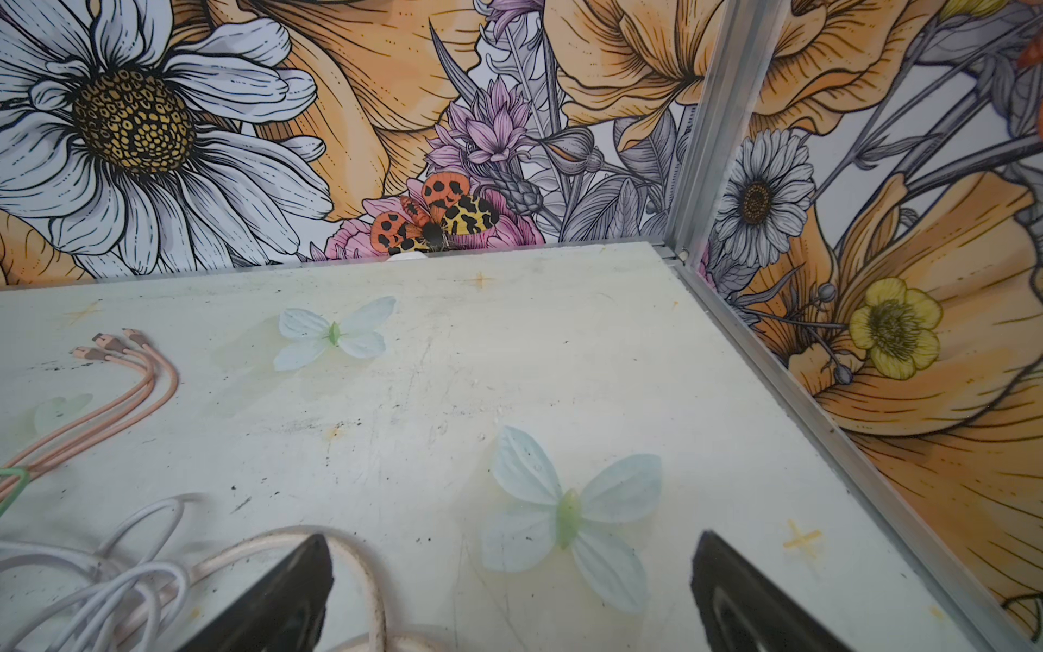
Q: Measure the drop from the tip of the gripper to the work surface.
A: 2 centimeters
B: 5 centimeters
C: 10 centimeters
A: C
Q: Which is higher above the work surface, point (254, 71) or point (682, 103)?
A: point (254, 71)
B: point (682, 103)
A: A
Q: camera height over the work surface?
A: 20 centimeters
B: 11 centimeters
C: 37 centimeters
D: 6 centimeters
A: A
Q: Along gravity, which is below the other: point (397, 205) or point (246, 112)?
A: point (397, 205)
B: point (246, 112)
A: A
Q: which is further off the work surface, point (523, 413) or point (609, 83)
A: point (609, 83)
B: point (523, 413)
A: A
